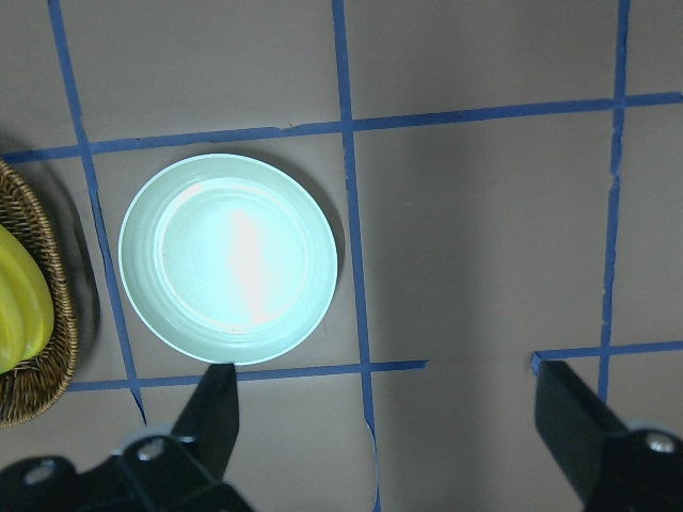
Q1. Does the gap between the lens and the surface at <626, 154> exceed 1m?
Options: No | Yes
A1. No

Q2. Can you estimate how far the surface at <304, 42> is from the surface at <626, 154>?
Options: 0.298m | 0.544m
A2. 0.298m

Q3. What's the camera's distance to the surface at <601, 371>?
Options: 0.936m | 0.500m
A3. 0.500m

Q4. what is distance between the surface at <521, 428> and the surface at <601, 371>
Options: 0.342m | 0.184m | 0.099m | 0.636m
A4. 0.099m

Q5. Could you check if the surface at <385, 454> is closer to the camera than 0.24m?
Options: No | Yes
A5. No

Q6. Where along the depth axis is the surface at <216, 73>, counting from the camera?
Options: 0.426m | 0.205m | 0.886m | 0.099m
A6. 0.426m

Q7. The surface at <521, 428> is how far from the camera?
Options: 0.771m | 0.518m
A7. 0.518m

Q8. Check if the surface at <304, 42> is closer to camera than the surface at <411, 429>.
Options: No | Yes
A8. Yes

